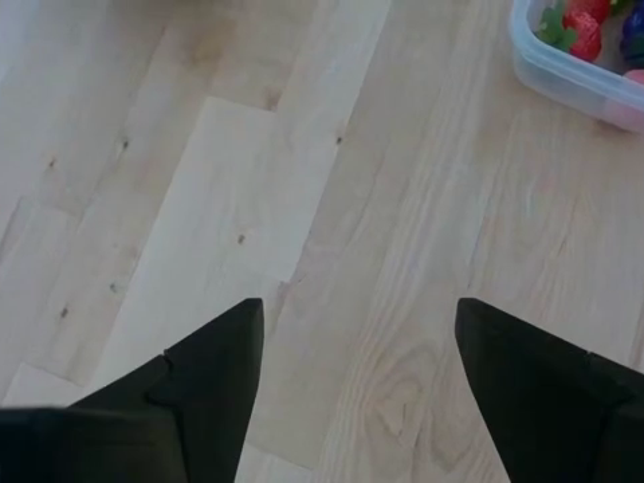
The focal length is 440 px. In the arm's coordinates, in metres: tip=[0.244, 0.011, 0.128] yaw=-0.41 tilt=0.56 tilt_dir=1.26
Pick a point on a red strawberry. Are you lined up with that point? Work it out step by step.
Red strawberry: pixel (578, 20)
Going straight down, the gripper lands at: (358, 330)
Gap right in the picture ≈ 0.124 m
Gap up in the picture ≈ 0.165 m
Picture right, in the arm's axes = (cos(yaw), sin(yaw)) = (cos(-0.41), sin(-0.41)) = (0.917, -0.399)
Picture up, in the arm's axes = (-sin(yaw), cos(yaw)) = (0.399, 0.917)
Move = gap right · picture right + gap up · picture up = 0.124 · (0.917, -0.399) + 0.165 · (0.399, 0.917) = (0.180, 0.102) m
New position = tip + move = (0.244, 0.011) + (0.180, 0.102) = (0.424, 0.113) m
Length of the move = √(0.180² + 0.102²) = 0.207 m
Lined up (within 0.02 m)? 0.207 ≥ 0.02, so no
